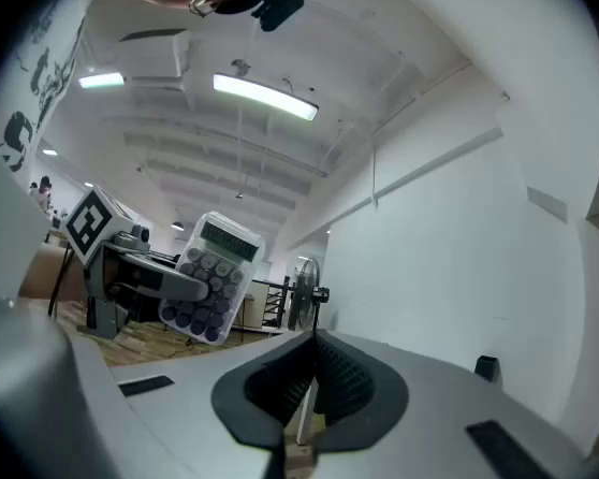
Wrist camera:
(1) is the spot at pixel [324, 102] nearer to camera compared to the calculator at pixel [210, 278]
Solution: No.
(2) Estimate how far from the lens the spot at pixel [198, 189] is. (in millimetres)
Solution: Around 5081 mm.
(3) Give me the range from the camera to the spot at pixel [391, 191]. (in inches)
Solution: Around 58.0 in.
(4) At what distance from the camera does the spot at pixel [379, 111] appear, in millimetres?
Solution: Around 1684 mm.
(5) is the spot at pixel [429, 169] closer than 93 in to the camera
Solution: Yes.
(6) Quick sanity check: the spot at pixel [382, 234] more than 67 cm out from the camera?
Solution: Yes.
